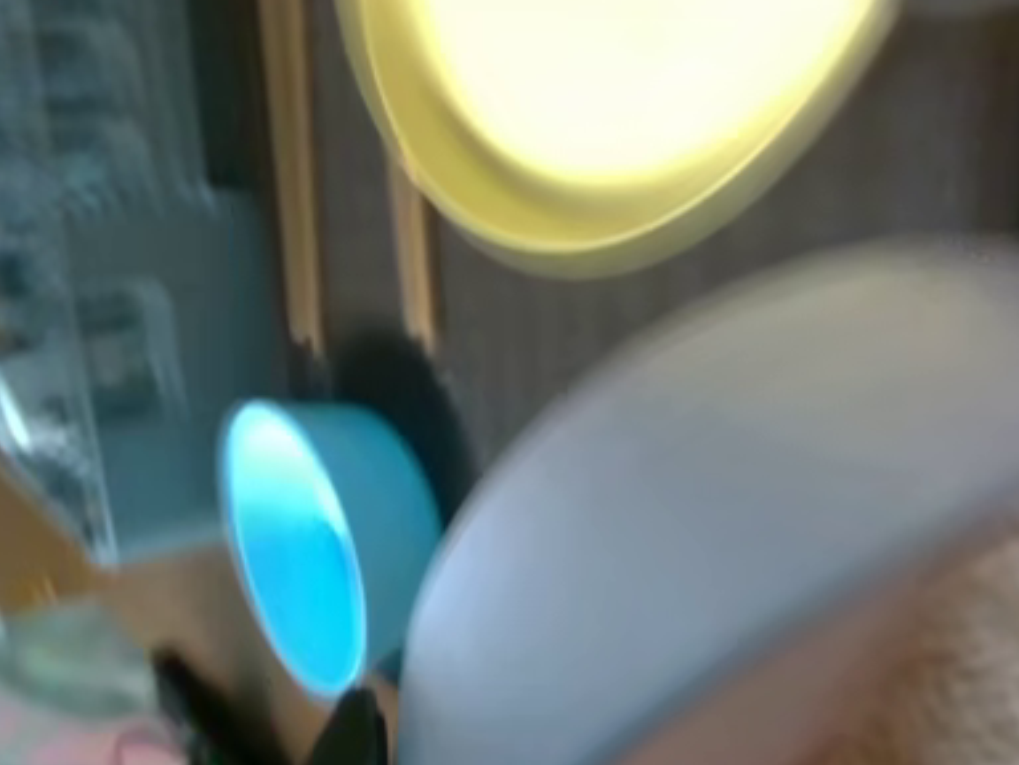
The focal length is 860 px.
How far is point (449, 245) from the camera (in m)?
0.29
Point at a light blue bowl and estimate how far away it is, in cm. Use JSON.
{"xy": [325, 591], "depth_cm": 39.3}
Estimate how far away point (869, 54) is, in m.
0.17
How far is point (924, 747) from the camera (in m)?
0.12
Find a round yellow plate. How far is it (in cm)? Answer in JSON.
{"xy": [601, 99], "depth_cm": 22.0}
